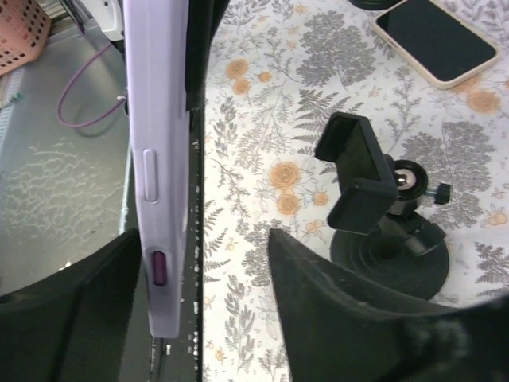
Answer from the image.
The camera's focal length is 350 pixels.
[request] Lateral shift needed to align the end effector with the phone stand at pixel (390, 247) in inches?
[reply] 7.5 inches right
